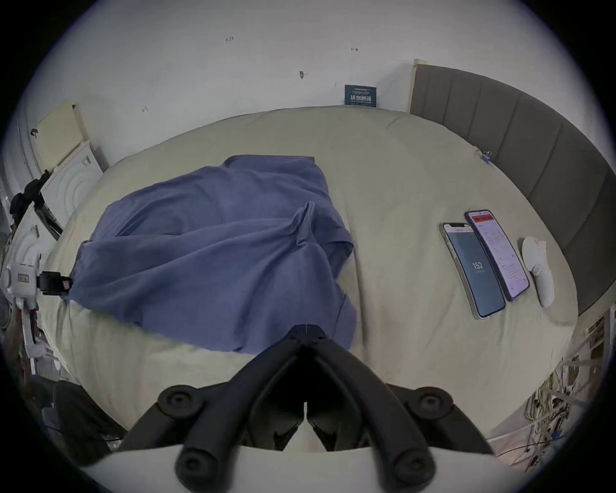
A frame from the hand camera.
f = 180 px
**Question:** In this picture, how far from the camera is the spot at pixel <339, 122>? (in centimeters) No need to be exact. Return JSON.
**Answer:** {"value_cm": 50}

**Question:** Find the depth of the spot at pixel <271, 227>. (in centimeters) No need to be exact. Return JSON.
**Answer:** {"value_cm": 19}

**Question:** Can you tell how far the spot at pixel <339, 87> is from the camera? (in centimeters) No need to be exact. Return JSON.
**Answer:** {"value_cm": 70}

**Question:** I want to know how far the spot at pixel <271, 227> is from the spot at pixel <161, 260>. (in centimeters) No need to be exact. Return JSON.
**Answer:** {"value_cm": 15}

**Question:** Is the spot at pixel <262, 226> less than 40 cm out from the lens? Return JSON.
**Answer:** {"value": true}

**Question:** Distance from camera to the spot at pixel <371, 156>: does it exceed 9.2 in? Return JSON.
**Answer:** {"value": true}

